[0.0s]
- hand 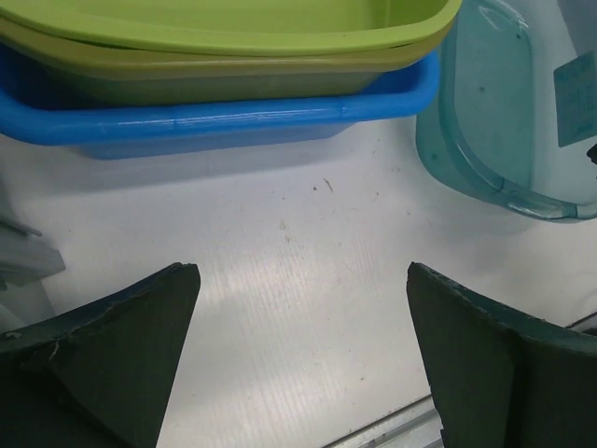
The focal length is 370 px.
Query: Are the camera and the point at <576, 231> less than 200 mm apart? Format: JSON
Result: {"estimate": false}
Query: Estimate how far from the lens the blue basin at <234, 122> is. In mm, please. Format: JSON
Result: {"estimate_mm": 222}
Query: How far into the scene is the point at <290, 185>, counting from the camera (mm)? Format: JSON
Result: {"estimate_mm": 362}
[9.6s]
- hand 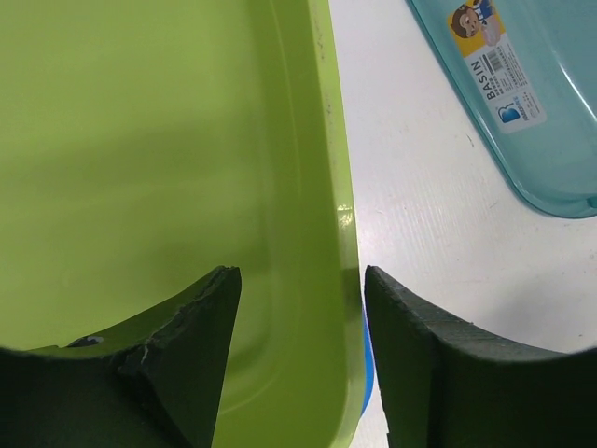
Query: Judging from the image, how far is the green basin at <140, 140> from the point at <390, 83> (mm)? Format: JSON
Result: {"estimate_mm": 239}
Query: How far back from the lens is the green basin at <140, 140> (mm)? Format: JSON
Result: {"estimate_mm": 213}
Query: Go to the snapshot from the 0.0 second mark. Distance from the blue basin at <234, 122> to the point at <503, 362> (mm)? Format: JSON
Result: {"estimate_mm": 191}
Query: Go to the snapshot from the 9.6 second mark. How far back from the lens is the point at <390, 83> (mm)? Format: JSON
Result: {"estimate_mm": 345}
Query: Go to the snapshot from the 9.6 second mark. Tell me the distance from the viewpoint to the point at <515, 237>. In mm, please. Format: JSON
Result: {"estimate_mm": 370}
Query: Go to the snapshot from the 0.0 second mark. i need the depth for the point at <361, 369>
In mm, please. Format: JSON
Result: {"estimate_mm": 350}
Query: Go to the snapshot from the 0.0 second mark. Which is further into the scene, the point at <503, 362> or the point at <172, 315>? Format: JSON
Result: {"estimate": "point at <172, 315>"}
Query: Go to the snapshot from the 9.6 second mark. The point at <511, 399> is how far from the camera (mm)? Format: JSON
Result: {"estimate_mm": 49}
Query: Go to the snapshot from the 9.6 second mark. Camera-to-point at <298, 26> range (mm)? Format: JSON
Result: {"estimate_mm": 166}
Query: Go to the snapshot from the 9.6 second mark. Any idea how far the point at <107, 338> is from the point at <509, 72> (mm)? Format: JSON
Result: {"estimate_mm": 365}
